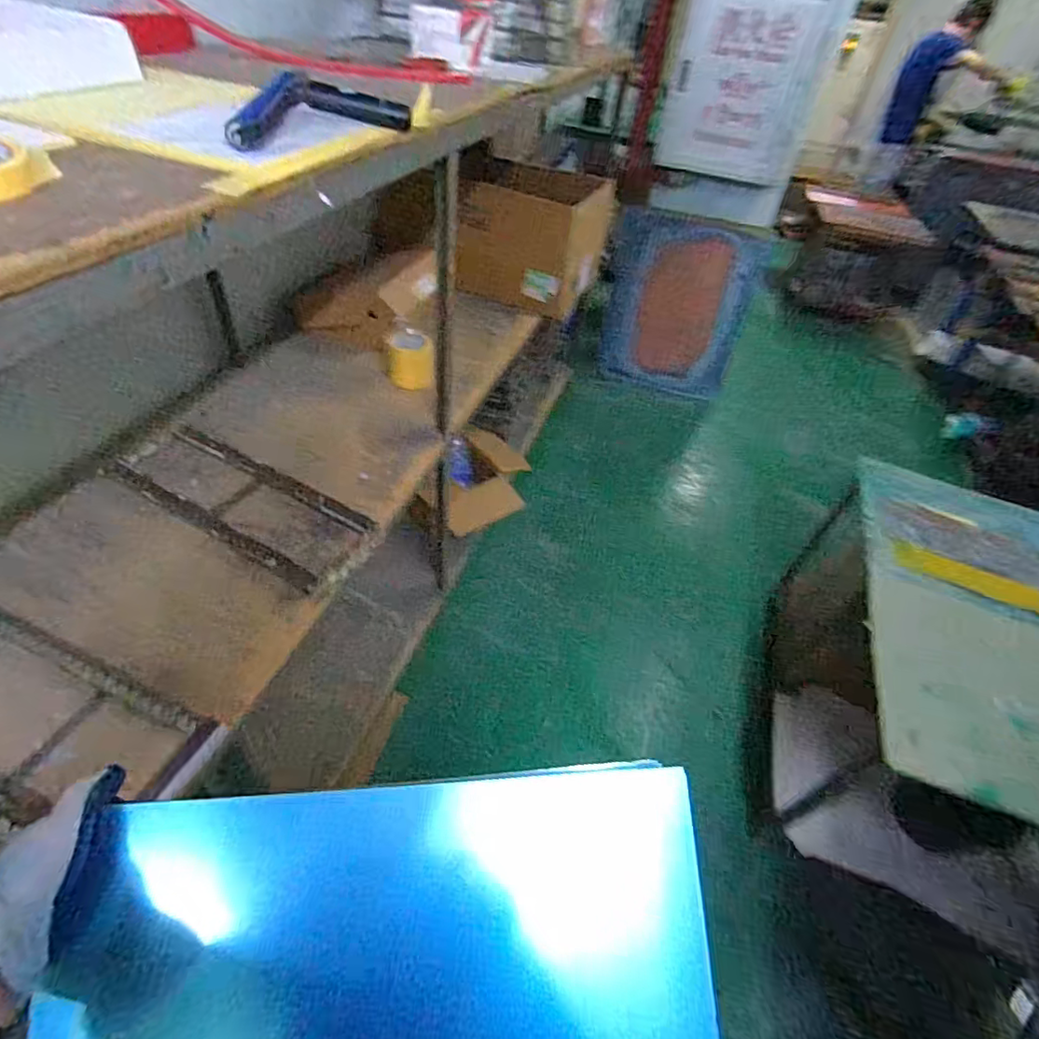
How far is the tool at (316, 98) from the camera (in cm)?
62.6
